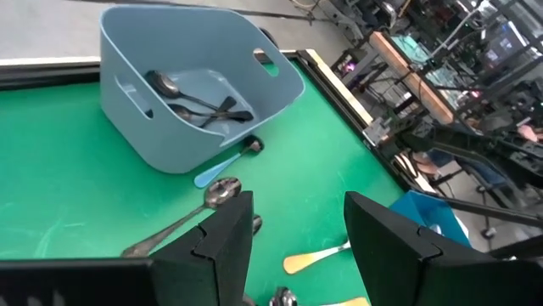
Measured from the camera, the farther of the spot at pixel (280, 275) and the spot at pixel (130, 220) is the spot at pixel (280, 275).
The camera depth at the spot at pixel (242, 266) is 9 cm.
From the viewpoint, the spot at pixel (323, 278) is farther than the spot at pixel (137, 99) by approximately 11 cm.
In this image, the depth of the spot at pixel (324, 192) is roughly 52 cm.
The spot at pixel (279, 165) appears at a camera distance of 49 cm.
The spot at pixel (323, 278) and the spot at pixel (279, 165) are 20 cm apart.
